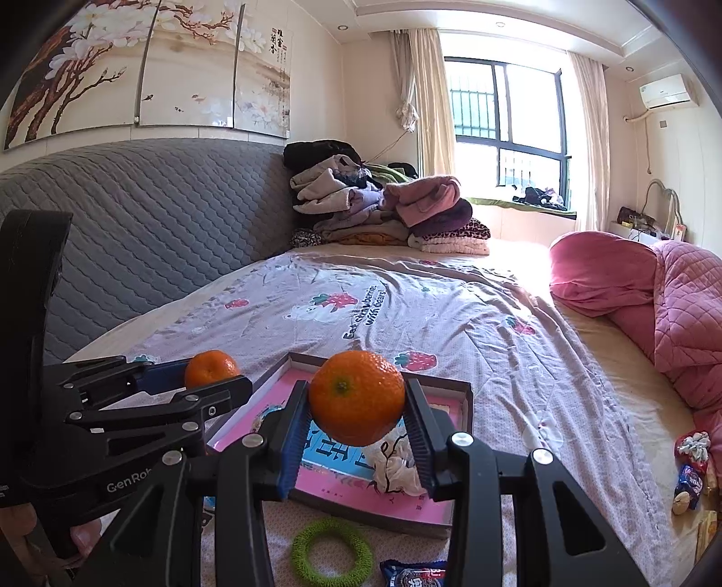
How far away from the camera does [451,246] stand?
115.5 cm

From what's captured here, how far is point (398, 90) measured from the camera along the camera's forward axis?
6.817ft

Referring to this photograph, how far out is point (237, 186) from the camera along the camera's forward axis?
1029mm

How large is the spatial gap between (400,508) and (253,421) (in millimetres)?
225

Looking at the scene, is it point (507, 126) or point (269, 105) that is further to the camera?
point (507, 126)

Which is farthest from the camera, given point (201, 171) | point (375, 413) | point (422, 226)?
point (422, 226)

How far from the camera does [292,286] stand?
787mm

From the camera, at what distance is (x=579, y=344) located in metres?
0.440

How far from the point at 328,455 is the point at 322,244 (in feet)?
3.964

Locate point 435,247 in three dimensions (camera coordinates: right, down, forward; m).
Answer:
(0.341, -0.304, 1.164)

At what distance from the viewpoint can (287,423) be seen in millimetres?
87

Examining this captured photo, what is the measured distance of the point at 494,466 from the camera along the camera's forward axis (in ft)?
0.203

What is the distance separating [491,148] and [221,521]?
365.3 centimetres

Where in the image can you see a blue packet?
(413, 574)

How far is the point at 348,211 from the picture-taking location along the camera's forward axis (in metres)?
1.275

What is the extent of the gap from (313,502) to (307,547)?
51 millimetres

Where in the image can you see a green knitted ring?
(331, 553)

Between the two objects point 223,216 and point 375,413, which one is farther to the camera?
point 223,216

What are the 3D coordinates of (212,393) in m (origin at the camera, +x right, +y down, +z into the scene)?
(-0.078, 0.041, 0.131)
